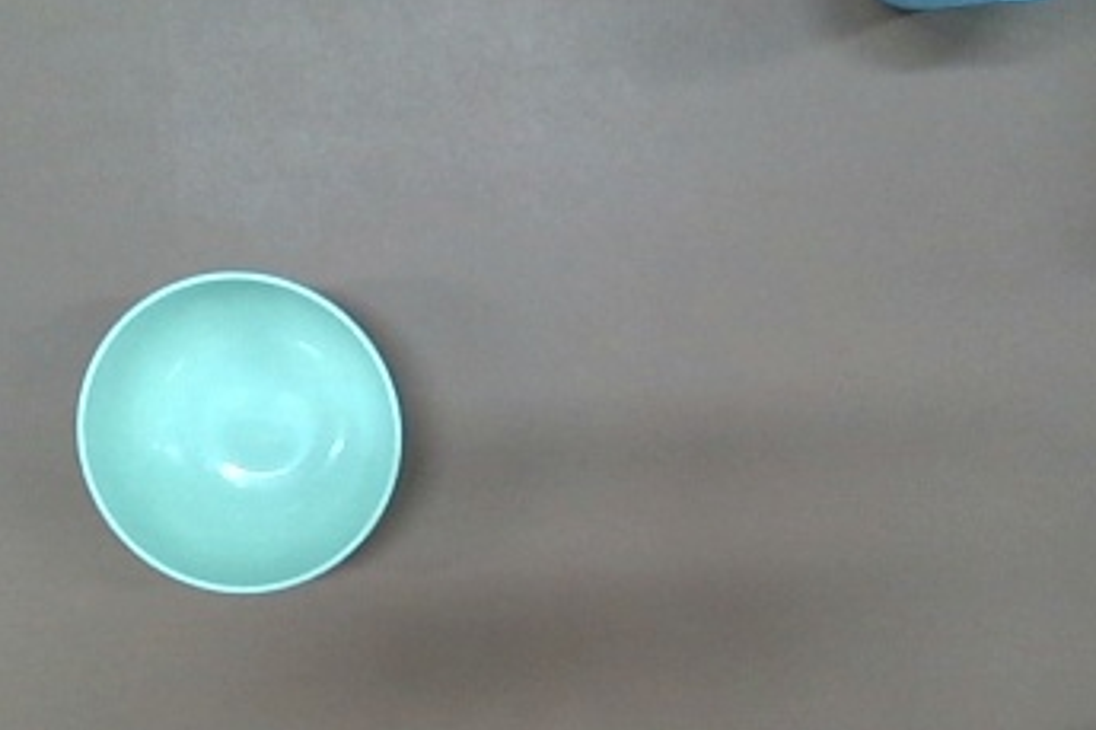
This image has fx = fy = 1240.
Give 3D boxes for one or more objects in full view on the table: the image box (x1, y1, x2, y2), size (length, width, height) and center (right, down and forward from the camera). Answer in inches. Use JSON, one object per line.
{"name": "green bowl", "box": [76, 271, 401, 593], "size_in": [5.2, 5.2, 1.6], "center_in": [-5.2, 1.1, 21.0]}

